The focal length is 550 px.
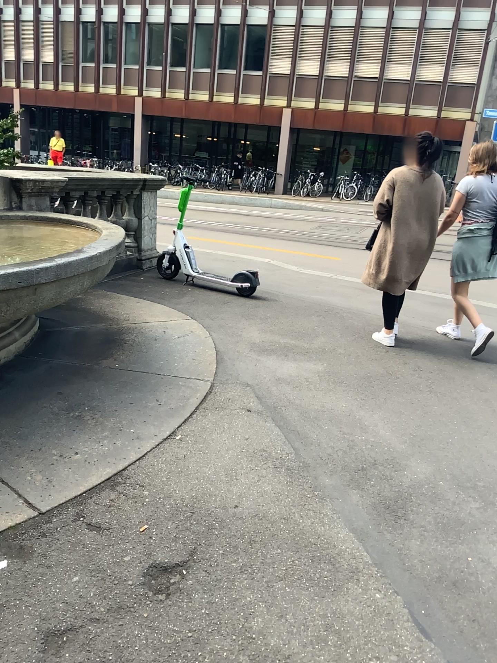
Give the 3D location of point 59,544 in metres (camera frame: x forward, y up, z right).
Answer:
(2.03, -0.81, -0.69)

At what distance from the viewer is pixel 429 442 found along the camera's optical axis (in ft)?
9.90

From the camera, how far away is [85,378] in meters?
3.42

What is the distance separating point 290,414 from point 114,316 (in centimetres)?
209

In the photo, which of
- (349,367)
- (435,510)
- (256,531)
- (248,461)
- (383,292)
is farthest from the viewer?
(383,292)

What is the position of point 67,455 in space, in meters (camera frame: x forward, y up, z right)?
(2.57, -0.61, -0.84)

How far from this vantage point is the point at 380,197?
427 cm

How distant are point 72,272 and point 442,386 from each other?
2549 millimetres

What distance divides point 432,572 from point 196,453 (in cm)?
119

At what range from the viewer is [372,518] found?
235 cm

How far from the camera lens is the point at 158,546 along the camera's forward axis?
2068 mm

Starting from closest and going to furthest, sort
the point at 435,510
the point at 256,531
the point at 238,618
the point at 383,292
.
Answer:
the point at 238,618, the point at 256,531, the point at 435,510, the point at 383,292

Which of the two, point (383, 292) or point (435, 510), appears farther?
point (383, 292)

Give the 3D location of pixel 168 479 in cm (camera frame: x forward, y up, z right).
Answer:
(249, -70, -36)

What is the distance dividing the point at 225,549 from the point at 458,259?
10.6ft

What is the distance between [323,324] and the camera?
4.98m

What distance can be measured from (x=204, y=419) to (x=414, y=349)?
2.17 metres

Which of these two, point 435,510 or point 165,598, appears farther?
point 435,510

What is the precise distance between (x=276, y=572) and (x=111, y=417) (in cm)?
136

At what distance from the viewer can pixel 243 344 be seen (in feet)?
14.1

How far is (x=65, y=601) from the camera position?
1.79 metres

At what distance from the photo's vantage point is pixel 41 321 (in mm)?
4289
